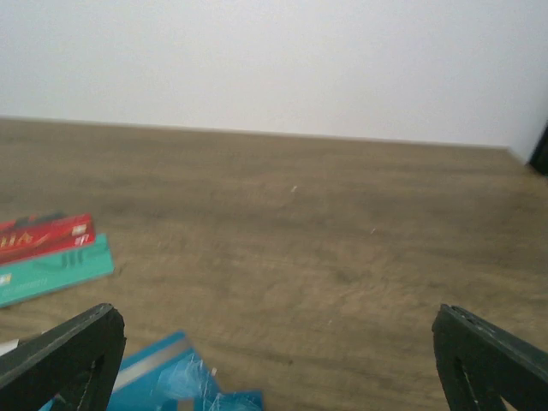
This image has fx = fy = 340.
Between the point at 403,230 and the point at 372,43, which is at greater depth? the point at 372,43
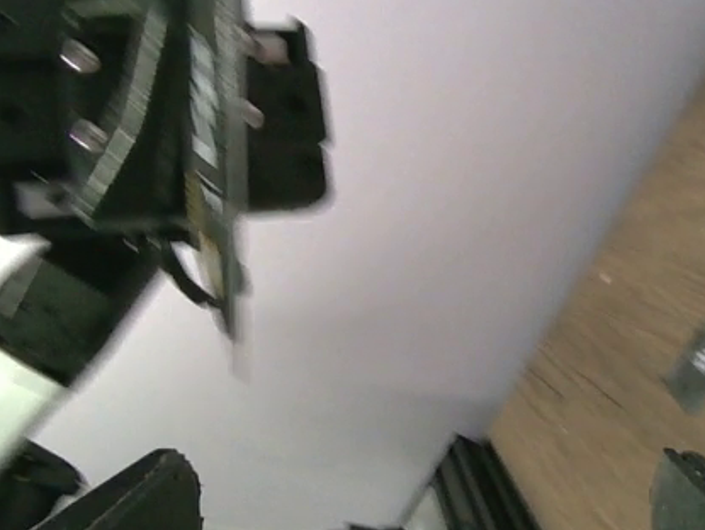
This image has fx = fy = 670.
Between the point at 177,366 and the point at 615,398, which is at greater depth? the point at 177,366
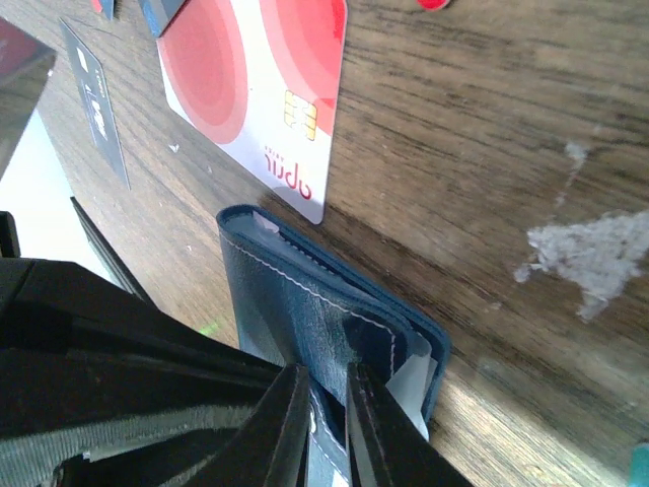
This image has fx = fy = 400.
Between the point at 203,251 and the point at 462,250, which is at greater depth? the point at 203,251
